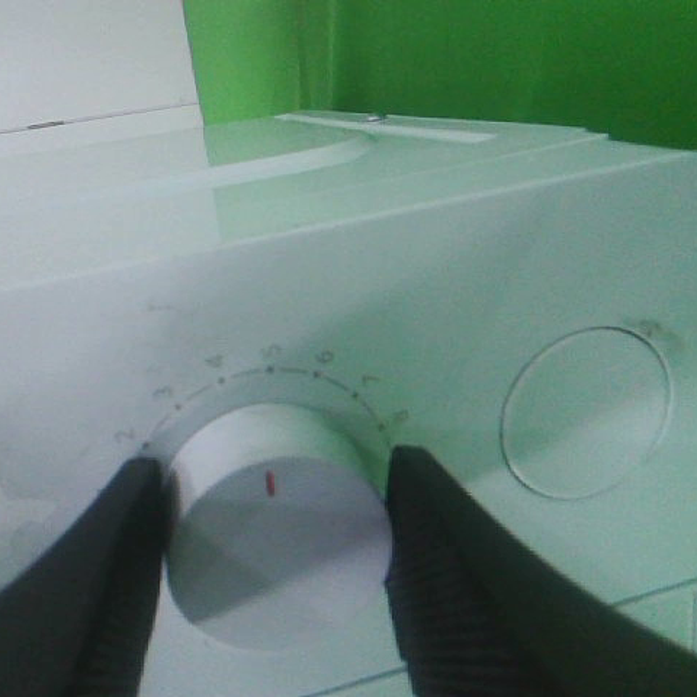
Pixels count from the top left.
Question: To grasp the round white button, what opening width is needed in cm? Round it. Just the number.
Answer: 3

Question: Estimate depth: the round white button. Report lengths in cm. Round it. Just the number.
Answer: 14

